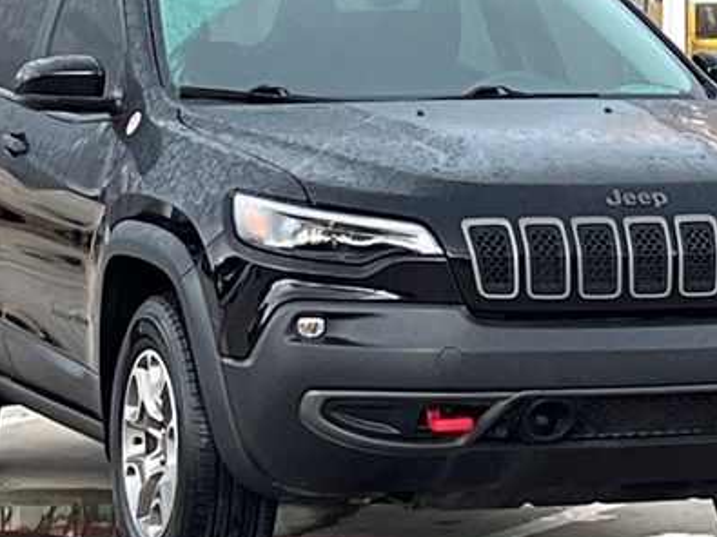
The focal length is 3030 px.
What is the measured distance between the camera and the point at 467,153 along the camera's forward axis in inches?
281

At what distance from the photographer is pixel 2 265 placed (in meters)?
8.55

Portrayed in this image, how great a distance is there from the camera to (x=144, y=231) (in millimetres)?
7396

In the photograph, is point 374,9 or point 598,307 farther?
point 374,9

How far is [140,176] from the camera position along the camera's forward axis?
755 cm

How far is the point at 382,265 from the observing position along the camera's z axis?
270 inches

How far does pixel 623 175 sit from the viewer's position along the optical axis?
7.09m

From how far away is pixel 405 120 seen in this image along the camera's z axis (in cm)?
749

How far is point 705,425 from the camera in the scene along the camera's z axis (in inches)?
276

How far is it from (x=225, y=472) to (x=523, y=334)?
796 millimetres

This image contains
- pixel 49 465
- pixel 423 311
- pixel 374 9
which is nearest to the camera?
pixel 423 311

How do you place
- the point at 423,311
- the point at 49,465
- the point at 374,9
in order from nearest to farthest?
1. the point at 423,311
2. the point at 374,9
3. the point at 49,465

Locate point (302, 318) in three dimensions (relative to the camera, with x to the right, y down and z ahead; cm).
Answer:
(-13, 11, 686)

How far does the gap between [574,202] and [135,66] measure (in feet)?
4.96

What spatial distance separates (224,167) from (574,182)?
838 millimetres

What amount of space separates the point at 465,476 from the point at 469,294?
0.42 meters

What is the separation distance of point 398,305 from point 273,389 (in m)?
0.34

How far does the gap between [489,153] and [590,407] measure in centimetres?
67

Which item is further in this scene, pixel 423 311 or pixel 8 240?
pixel 8 240

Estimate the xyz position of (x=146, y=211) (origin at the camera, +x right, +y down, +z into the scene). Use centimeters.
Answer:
(-52, -14, 744)

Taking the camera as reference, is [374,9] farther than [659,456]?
Yes

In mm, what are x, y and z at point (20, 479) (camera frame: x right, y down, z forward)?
(-1042, 653, 9354)

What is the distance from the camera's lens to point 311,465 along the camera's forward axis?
6921 millimetres
